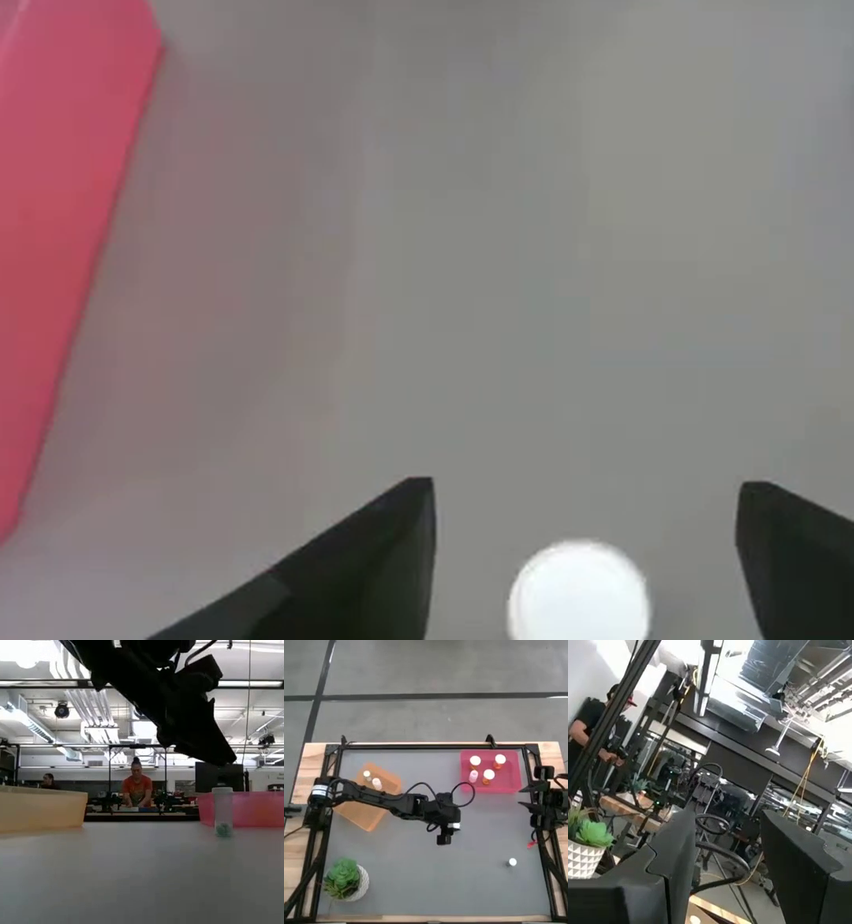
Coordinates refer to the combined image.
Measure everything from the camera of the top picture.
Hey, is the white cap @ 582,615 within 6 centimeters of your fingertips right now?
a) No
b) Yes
b
